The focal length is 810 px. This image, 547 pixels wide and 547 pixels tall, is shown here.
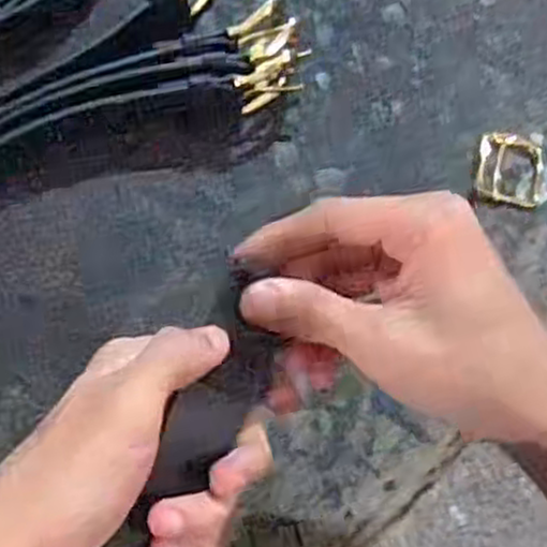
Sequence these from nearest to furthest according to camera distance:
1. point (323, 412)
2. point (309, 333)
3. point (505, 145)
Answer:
point (309, 333) → point (323, 412) → point (505, 145)

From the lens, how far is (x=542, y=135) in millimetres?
482

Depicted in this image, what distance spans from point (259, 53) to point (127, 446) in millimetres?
261

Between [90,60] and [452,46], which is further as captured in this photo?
[452,46]

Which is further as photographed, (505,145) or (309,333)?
(505,145)

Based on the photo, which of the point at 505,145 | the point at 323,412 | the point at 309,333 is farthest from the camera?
the point at 505,145

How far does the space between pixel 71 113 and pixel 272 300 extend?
211 mm

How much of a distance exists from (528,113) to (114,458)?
1.126ft

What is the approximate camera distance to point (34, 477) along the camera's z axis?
250mm

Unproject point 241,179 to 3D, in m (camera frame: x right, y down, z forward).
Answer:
(-0.018, -0.052, 0.454)

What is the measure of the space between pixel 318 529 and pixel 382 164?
206 mm

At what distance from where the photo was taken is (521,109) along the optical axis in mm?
488

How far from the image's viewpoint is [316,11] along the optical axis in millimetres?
504

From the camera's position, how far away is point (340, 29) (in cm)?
50.0

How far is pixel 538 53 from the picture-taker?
501 mm

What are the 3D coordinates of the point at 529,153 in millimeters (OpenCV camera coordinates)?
(147, -69, 475)

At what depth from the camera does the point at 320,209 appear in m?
0.302

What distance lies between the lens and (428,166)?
1.541ft

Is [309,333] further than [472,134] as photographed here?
No

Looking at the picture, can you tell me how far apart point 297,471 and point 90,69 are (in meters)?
0.245

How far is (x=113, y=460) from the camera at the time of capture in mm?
254

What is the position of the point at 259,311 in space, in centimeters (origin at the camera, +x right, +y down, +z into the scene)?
(-0.5, 1.4, 29.3)

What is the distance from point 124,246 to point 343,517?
181mm
